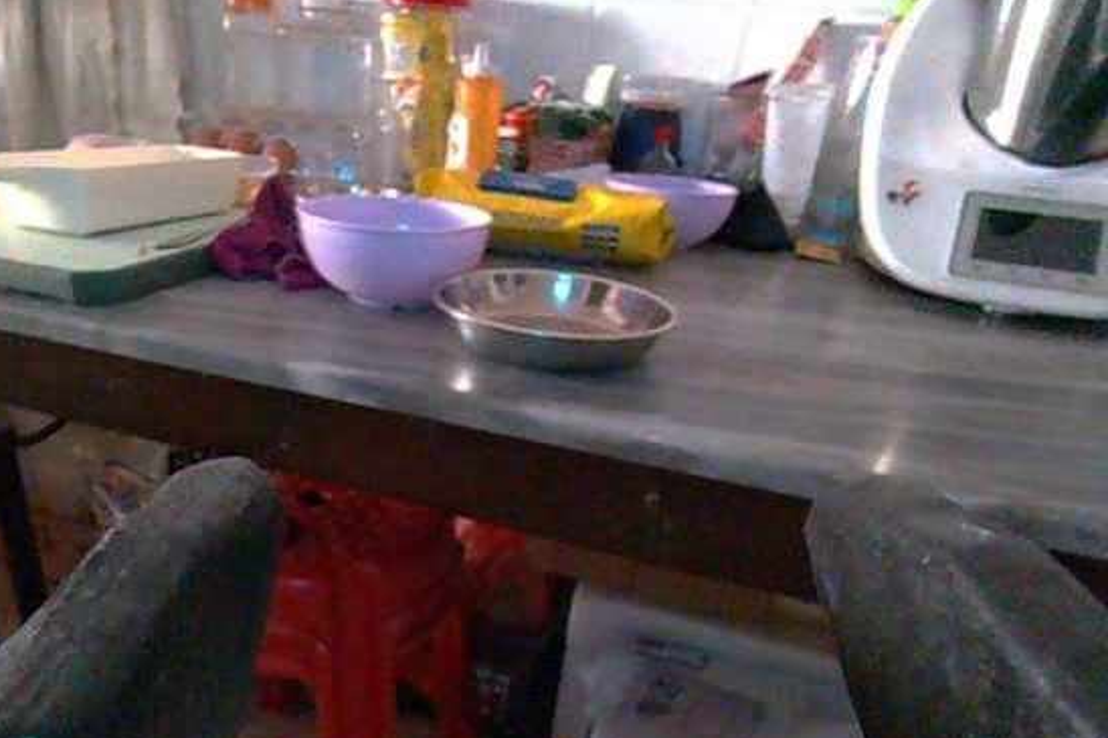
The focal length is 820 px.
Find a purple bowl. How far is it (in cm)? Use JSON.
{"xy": [387, 251], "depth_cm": 53.7}
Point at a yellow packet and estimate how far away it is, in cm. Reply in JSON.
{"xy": [619, 227], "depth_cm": 71.5}
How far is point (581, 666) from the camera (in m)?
0.945
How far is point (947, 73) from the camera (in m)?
0.733
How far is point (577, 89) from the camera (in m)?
1.014
